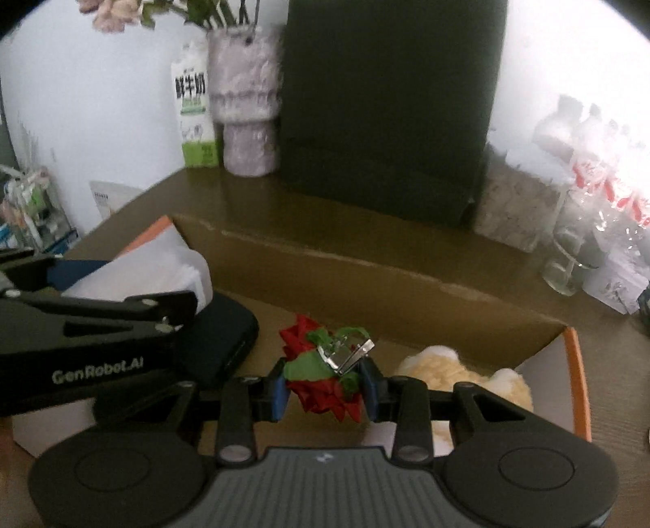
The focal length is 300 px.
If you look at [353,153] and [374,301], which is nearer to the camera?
[374,301]

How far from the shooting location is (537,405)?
0.533 feet

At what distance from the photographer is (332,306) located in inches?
9.15

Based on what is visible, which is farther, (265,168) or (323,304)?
(265,168)

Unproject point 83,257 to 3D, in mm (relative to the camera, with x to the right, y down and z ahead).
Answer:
(-328, -48, 309)

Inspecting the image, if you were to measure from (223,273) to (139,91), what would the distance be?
656 mm

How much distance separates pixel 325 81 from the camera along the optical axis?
11.60 inches

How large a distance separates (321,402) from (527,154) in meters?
0.351

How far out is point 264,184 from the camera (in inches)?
16.74

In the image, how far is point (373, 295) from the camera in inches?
8.27

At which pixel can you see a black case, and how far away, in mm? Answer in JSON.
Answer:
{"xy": [219, 337], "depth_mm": 202}

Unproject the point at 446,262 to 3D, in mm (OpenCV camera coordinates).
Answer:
(133, -33, 315)

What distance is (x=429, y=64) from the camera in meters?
0.234

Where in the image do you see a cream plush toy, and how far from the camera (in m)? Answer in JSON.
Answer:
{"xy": [455, 374], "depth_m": 0.152}

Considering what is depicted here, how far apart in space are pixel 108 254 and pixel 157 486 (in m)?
0.377

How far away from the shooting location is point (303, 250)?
208 mm

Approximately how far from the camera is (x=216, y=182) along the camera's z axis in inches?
17.04

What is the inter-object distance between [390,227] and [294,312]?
0.175m

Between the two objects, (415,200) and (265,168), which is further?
(265,168)
